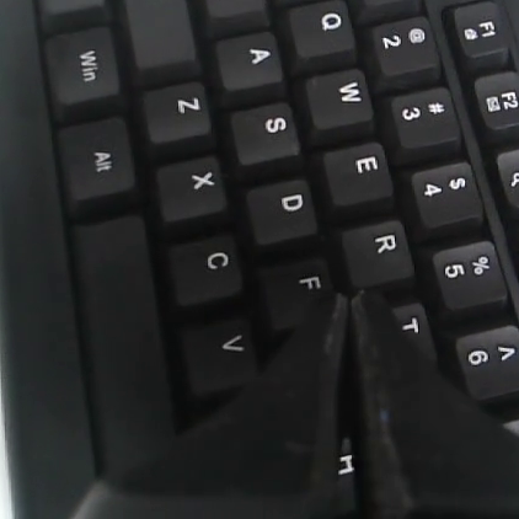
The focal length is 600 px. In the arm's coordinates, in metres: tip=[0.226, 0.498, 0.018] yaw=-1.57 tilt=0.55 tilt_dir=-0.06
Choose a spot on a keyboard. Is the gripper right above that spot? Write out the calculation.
Keyboard: at (108, 285)
Going straight down, the gripper lands at: (345, 365)
Gap right in the image ~ -0.053 m
Gap up in the image ~ 0.016 m
Image right, in the arm's axes = (cos(yaw), sin(yaw)) = (cos(-1.57), sin(-1.57)) = (0.001, -1.000)
Image up, in the arm's axes = (-sin(yaw), cos(yaw)) = (1.000, 0.001)
Move = gap right * image right + gap up * image up = -0.053 * (0.001, -1.000) + 0.016 * (1.000, 0.001) = (0.016, 0.053) m
New position = tip + move = (0.226, 0.498) + (0.016, 0.053) = (0.242, 0.551) m
Distance to move = sqrt(0.016**2 + 0.053**2) = 0.055 m
Lined up (within 0.02 m)? 0.055 >= 0.02, so no
